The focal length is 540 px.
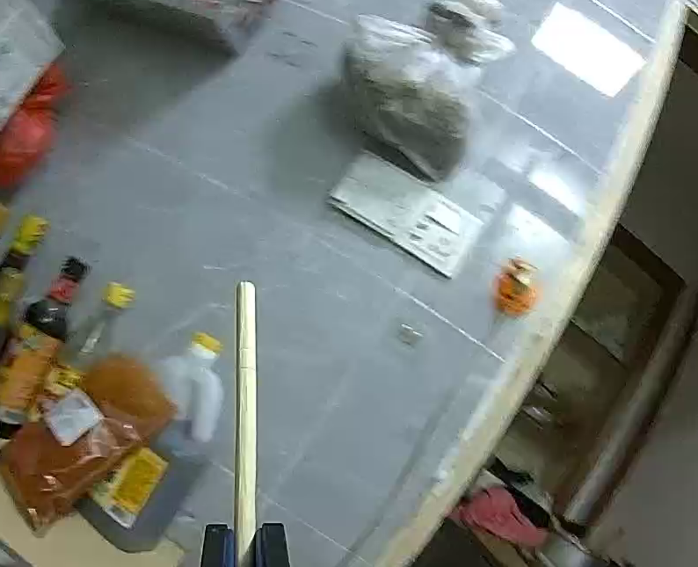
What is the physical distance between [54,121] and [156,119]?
15.7 centimetres

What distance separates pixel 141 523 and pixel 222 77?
56.7 cm

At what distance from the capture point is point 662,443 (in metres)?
1.539

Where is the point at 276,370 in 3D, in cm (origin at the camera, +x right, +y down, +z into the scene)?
(-8.5, 10.2, 62.3)

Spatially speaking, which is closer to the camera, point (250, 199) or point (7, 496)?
point (7, 496)

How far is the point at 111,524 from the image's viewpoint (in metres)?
0.495

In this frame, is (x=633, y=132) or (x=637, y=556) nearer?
(x=633, y=132)

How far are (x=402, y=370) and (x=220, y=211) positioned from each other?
0.290 metres

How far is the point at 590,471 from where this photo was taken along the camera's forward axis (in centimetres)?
174.4

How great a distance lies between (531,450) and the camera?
1912 mm

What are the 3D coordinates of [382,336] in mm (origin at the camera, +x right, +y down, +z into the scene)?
(40, 61, 632)

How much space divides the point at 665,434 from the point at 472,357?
1367mm

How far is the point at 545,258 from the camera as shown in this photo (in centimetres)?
65.5

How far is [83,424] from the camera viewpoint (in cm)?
47.9

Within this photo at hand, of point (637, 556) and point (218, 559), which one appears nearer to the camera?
point (218, 559)

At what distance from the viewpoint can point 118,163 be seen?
2.154ft

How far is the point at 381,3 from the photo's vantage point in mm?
698

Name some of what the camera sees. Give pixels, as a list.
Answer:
- chopstick (245,425)
